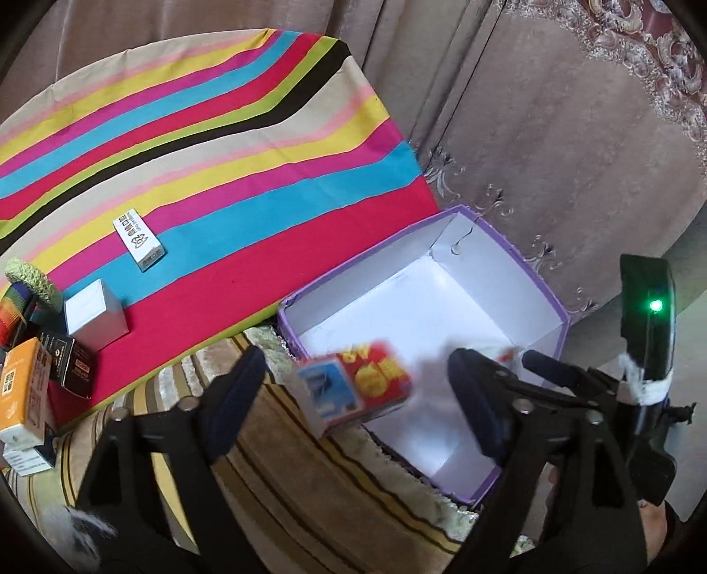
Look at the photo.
range to the spot at x=290, y=458	111 millimetres
depth of the spot at x=528, y=328	350 millimetres
farther from camera (the spot at x=297, y=421 vs the spot at x=237, y=463)	the spot at x=297, y=421
the spot at x=372, y=475 depth (from camera)	121 millimetres
the spot at x=550, y=317 camera range	313 millimetres
the spot at x=445, y=186 z distance from camera	976 millimetres
